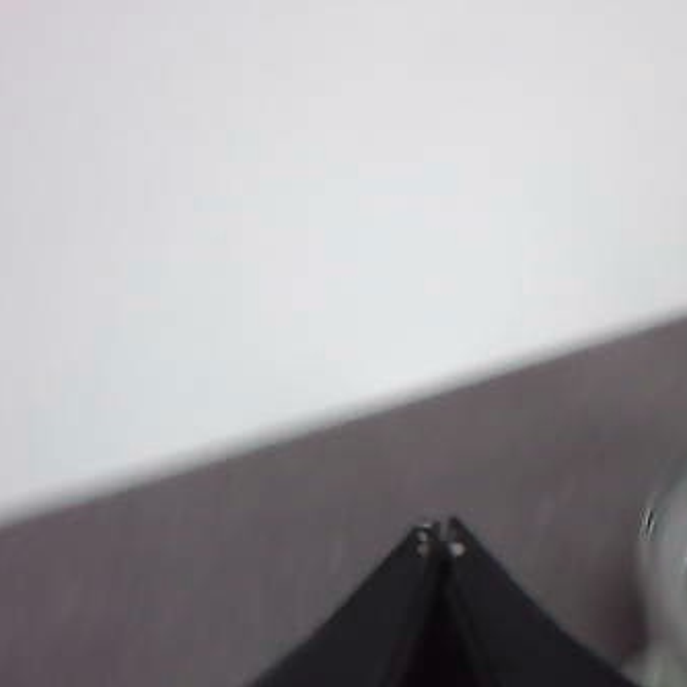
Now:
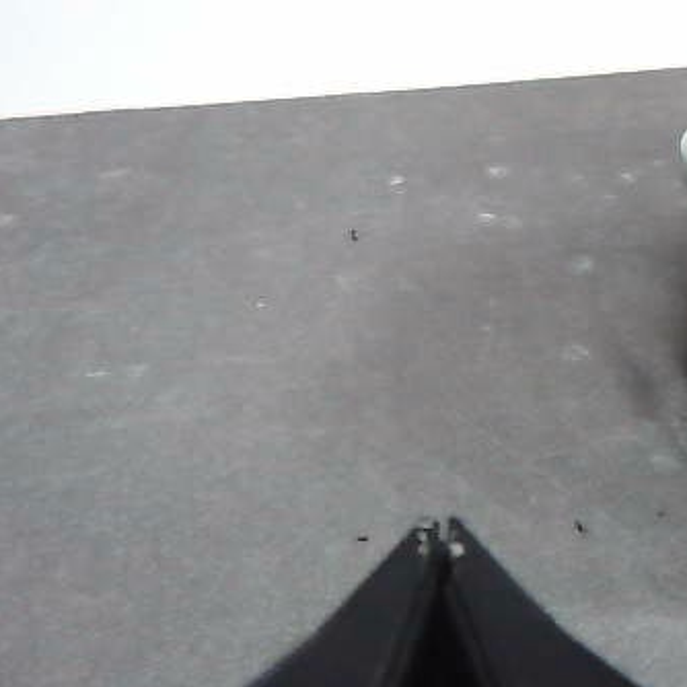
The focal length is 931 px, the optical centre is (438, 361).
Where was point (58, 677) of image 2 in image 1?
out of view
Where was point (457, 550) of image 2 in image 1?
on the gripper
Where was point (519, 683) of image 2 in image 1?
on the gripper
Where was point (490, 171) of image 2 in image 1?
hidden
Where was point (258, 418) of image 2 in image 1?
out of view
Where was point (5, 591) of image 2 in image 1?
out of view
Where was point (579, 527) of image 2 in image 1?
out of view
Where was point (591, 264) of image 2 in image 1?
hidden
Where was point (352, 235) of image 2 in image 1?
hidden
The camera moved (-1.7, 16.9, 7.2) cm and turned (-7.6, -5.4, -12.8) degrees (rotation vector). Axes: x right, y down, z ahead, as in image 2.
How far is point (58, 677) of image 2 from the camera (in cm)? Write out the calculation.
Match in image 1: out of view, so can't triangulate
Depth ≈ 26.5 cm
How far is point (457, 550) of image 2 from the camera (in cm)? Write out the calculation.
Match in image 1: it moves with the camera, so can't triangulate
Depth ≈ 11.8 cm
